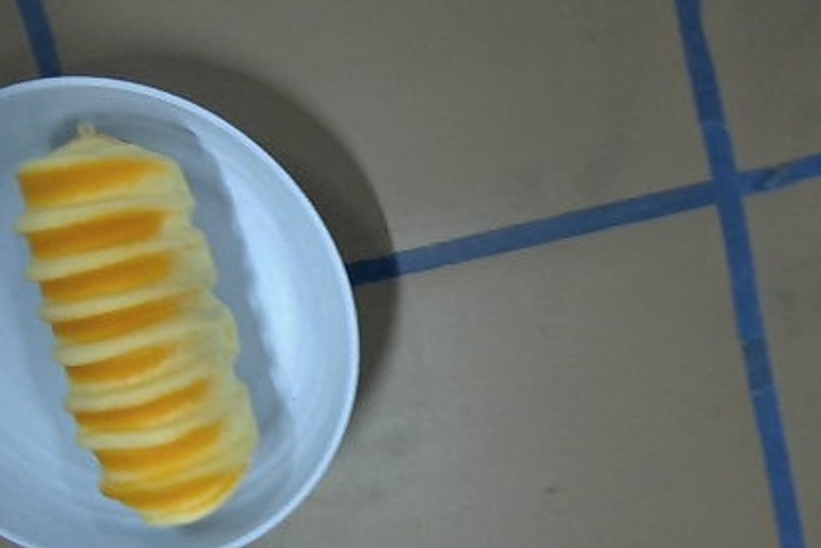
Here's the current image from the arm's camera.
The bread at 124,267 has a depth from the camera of 331 millimeters.
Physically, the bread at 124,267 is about 156 millimeters in length.
